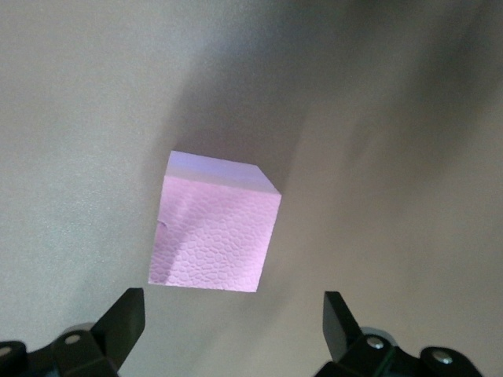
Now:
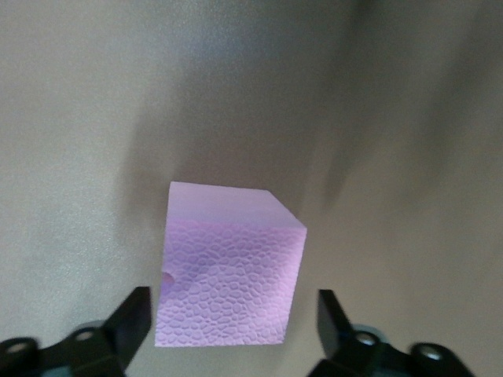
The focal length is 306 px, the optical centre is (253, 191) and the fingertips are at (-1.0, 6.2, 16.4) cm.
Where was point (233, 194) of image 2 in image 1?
[225, 165]
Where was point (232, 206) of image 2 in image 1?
[222, 173]
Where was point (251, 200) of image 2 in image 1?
[239, 172]
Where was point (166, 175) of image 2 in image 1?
[168, 146]
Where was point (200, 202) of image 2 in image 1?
[195, 167]
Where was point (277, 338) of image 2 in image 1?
[251, 287]
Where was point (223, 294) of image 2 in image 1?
[207, 244]
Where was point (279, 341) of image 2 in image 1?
[253, 290]
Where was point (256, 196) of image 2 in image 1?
[244, 168]
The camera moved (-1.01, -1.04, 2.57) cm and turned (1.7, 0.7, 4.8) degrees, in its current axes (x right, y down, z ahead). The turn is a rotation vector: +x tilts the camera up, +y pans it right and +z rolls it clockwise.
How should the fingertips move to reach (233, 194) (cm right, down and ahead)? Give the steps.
Same point in image 1: (225, 165)
Lens distortion: small
With the camera's turn undone = (225, 165) rotated by (-1.7, -0.7, -4.8) degrees = (220, 177)
Disparity in y = 177 - 194 = -17 px
Pixels from centre = 177 - 191 = -14 px
Depth = (focal length * move down - pixels from centre * move ahead) / disparity = (306 * (-1.04) - (-14) * 2.57) / (-17) = (-318.24 - (-35.98)) / (-17) = -282.26 / (-17) = 16.6 cm
Right of the camera = (x - centre x) * depth / focal length = (233 - 253) * 16.6 / 306 = -1.1 cm
Down from the camera = (y - centre y) * depth / focal length = (194 - 191) * 16.6 / 306 = 0.2 cm
From the fingertips = (right, down, depth) - fingertips = (-1.1, 0.2, 16.6) - (-1.0, 6.2, 16.4) = (-0.1, -6.0, 0.2) cm
Between the fingers? no
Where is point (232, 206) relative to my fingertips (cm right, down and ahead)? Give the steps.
Same point in image 1: (222, 173)
Lens distortion: small
With the camera's turn undone = (222, 173) rotated by (-1.7, -0.7, -4.8) degrees = (217, 185)
Disparity in y = 185 - 206 = -21 px
Pixels from centre = 185 - 191 = -6 px
Depth = (focal length * move down - pixels from centre * move ahead) / disparity = (306 * (-1.04) - (-6) * 2.57) / (-21) = (-318.24 - (-15.42)) / (-21) = -302.82 / (-21) = 14.4 cm
Right of the camera = (x - centre x) * depth / focal length = (232 - 253) * 14.4 / 306 = -1.0 cm
Down from the camera = (y - centre y) * depth / focal length = (206 - 191) * 14.4 / 306 = 0.7 cm
From the fingertips = (right, down, depth) - fingertips = (-1.0, 0.7, 14.4) - (-1.0, 6.2, 16.4) = (0.0, -5.5, -2.0) cm
Between the fingers? no
